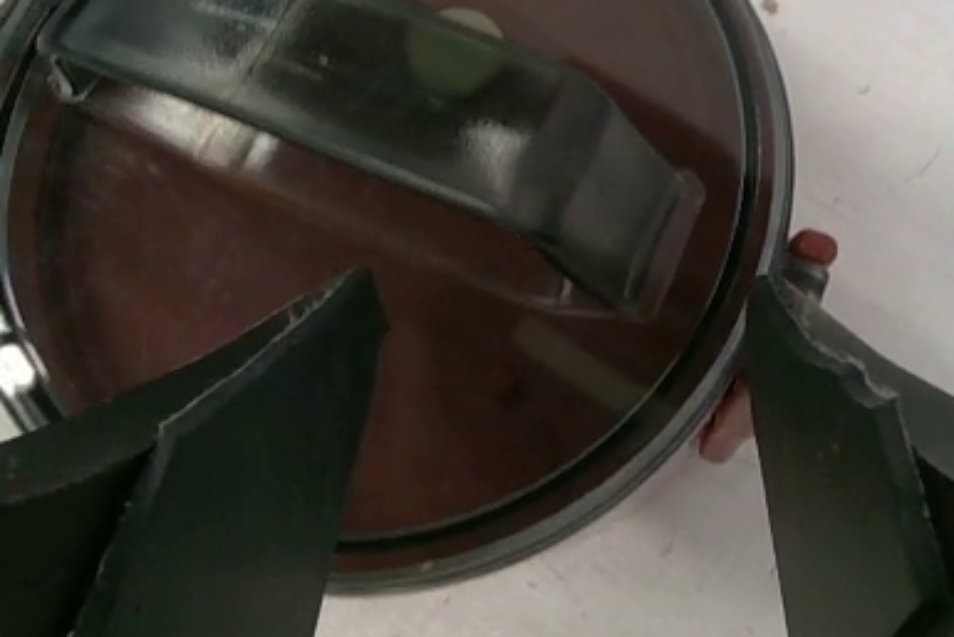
<question>Would the lid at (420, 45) be too far away for the gripper fingertips to reach if they can move at most 8.3 centimetres in a straight line?</question>
<answer>no</answer>
<question>Is the Euclidean distance from the gripper fingertips to the dark handle at most 2.6 centimetres?</question>
<answer>no</answer>
